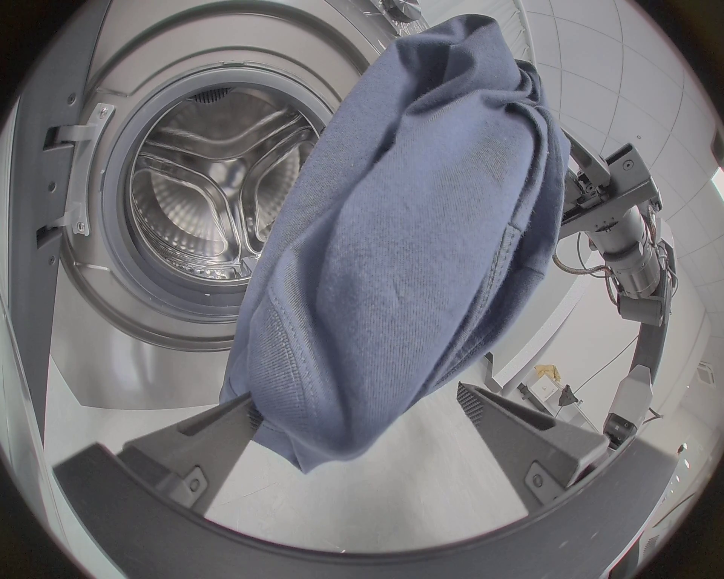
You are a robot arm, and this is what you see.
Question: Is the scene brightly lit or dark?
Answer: The scene is brightly lit, apart from the dark corners around the round lens view.

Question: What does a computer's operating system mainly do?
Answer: Manages hardware and runs programs

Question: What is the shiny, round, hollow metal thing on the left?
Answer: It is the drum of a washing machine.

Question: Please compute the straight-line distance between the spot at (240, 244) and the drum at (196, 189). Measure in m.
Answer: 0.187 metres

Question: Please identify which of the spot at (240, 244) and the drum at (196, 189) is nearest the camera.
Answer: the drum at (196, 189)

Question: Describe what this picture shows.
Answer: A piece of blue fabric is held up near a gripper's two jaws, in front of an open front-loading washing machine, with another robot arm on the right.

